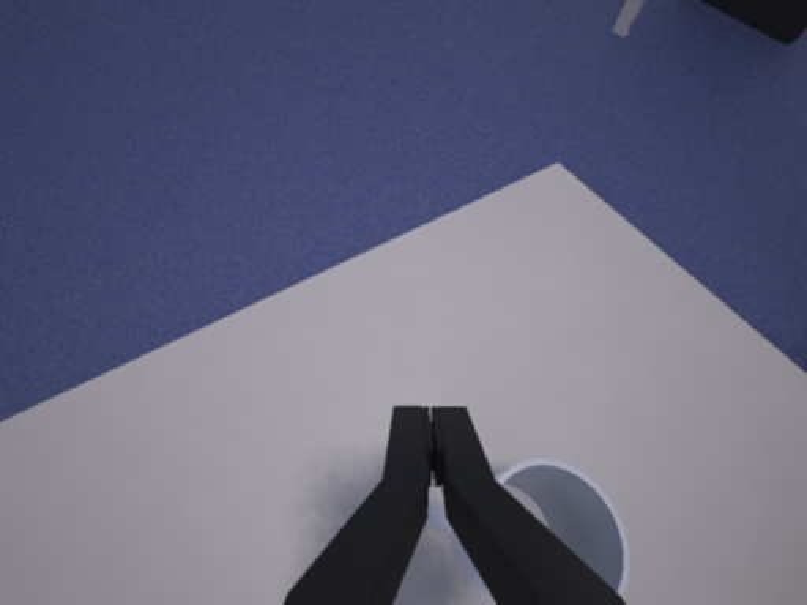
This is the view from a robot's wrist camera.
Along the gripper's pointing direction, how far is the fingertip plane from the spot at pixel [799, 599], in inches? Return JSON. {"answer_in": 3.7}
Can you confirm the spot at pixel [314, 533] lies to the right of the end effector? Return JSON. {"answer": false}
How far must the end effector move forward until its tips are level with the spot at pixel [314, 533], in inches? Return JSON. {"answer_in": 4.3}
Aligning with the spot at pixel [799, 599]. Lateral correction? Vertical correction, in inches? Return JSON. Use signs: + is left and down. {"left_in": -10.5, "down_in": 8.1}
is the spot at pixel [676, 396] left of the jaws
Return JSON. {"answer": false}
